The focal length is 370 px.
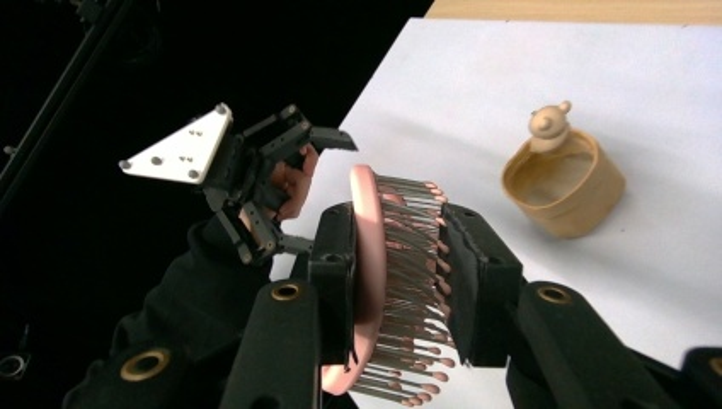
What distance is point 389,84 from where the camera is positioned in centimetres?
60.4

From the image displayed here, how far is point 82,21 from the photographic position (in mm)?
843

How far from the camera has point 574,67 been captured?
40.1cm

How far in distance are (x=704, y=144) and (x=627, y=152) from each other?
0.051 m

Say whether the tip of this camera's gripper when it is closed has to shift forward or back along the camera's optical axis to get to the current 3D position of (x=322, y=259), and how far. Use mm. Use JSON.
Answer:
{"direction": "back", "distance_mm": 36}

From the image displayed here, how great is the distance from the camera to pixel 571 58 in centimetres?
40.8

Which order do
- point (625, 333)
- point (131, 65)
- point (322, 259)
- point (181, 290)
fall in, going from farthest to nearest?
point (131, 65), point (181, 290), point (625, 333), point (322, 259)

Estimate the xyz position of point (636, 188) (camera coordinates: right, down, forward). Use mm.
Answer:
(238, -14, 318)

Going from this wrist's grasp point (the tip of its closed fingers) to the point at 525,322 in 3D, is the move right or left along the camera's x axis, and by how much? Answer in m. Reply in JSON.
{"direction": "right", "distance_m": 0.021}

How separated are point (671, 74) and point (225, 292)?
48.7cm

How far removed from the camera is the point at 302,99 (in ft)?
3.946

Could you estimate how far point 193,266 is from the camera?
0.411 m

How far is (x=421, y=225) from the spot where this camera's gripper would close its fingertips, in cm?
1.0

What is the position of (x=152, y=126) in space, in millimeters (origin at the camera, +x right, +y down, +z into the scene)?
(-569, -212, 1007)

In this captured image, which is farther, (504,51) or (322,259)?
(504,51)

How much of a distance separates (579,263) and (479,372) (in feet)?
0.439

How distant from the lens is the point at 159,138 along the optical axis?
1028 mm

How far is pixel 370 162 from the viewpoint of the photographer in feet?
1.830

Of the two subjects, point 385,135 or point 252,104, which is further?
point 252,104

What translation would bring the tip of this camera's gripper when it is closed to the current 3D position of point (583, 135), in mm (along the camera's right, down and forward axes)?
(165, -60, 174)

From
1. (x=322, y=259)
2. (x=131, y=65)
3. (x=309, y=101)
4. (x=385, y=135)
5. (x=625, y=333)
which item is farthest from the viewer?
(x=309, y=101)

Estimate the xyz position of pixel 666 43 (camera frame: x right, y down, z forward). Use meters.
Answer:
(0.290, -0.152, 0.348)

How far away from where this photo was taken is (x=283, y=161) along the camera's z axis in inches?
13.11

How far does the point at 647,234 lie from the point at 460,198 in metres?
0.179

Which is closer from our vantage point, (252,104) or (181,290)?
(181,290)

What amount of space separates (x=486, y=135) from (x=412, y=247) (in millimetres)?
370

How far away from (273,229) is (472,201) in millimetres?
229
